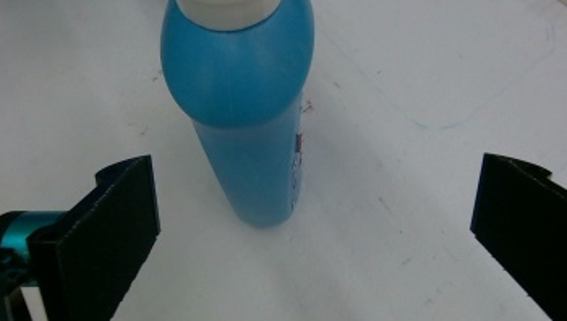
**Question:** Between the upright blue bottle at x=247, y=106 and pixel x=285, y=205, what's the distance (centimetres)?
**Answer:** 12.0 cm

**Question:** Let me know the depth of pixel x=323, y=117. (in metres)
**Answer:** 0.283 m

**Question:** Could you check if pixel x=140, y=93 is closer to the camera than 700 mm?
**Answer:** Yes

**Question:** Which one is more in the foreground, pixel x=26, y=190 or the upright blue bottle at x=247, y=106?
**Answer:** The upright blue bottle at x=247, y=106

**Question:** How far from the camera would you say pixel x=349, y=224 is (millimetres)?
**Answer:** 250 mm

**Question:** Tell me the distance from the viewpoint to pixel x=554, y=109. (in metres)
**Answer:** 0.286 m

